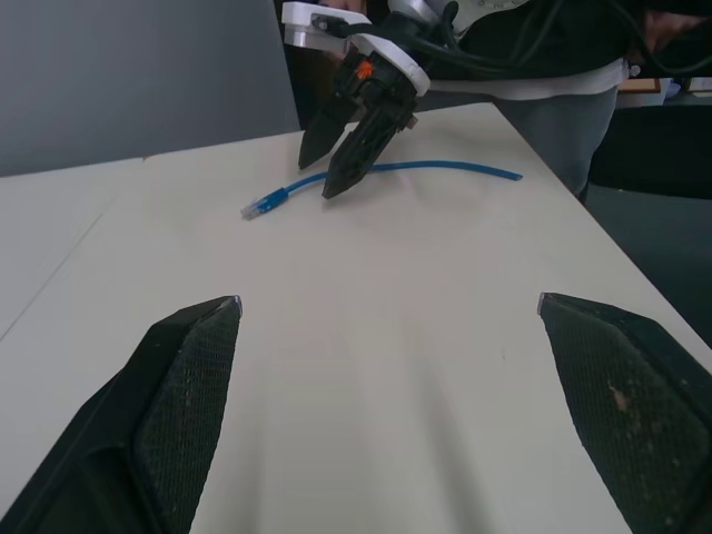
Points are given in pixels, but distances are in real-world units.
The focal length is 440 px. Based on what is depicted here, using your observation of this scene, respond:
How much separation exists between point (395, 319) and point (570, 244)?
12.9cm

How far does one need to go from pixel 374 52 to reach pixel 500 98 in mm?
368

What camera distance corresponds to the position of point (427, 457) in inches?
7.10

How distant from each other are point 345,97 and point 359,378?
0.213 m

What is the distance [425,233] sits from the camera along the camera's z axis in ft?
1.012

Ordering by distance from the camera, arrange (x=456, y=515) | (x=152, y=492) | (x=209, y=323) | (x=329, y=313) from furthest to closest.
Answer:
(x=329, y=313), (x=456, y=515), (x=209, y=323), (x=152, y=492)

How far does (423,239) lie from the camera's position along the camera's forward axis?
303mm

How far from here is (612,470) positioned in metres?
0.075

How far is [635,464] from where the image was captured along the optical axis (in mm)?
68

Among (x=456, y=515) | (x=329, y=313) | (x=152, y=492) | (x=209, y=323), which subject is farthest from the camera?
(x=329, y=313)

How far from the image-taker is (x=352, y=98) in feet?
1.050

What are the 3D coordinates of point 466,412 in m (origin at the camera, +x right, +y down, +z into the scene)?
(0.049, 0.064, 0.194)

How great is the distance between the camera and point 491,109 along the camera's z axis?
1.783 feet

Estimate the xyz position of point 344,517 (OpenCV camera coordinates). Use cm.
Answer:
(-0.4, 9.5, 16.6)

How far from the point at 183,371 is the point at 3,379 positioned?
0.258m

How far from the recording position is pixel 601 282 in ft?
0.819

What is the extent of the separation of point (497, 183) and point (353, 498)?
265 mm

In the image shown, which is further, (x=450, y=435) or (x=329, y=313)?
(x=329, y=313)

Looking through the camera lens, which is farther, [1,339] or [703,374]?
[1,339]

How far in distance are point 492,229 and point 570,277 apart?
65 mm

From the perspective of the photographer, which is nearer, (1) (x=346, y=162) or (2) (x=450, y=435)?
(2) (x=450, y=435)

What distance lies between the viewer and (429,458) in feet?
0.590

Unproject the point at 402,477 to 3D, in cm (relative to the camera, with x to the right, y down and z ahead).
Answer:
(1.8, 8.4, 17.5)
